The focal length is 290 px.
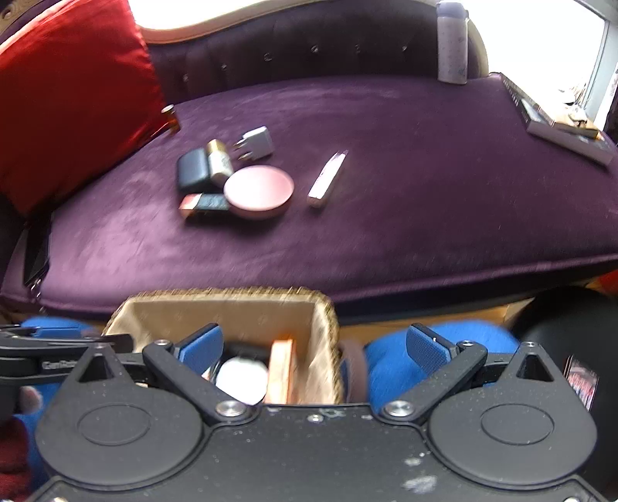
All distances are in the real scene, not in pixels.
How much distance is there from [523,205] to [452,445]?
0.344 meters

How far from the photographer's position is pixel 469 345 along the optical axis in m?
0.085

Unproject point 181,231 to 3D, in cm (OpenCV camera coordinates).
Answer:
(-15.7, -3.2, 30.7)

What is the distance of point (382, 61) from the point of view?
1.629ft

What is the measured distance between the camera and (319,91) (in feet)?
1.501

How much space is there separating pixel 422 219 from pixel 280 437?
27.3 centimetres

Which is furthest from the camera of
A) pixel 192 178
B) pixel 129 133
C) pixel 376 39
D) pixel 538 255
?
pixel 376 39

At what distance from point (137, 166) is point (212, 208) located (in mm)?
241

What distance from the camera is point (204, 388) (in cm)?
6.4

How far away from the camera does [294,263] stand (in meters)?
0.273

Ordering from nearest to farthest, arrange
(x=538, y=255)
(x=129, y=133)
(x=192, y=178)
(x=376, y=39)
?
(x=538, y=255) → (x=192, y=178) → (x=129, y=133) → (x=376, y=39)

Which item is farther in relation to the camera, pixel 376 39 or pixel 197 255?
pixel 376 39

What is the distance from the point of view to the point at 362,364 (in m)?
0.177

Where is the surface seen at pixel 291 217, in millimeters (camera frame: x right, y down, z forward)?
(-27, -44, 300)

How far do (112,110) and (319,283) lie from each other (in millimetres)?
474

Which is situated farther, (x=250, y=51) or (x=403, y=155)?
(x=250, y=51)

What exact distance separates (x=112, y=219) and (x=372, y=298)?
0.365 metres

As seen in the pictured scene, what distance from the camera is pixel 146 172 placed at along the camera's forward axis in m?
0.385

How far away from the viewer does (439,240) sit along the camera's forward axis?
0.888ft

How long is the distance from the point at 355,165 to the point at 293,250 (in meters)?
0.136

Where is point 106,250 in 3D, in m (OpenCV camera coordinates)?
(-0.281, -0.012, 0.309)

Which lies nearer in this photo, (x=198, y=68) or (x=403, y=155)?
(x=403, y=155)

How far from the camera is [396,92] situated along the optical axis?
440 mm
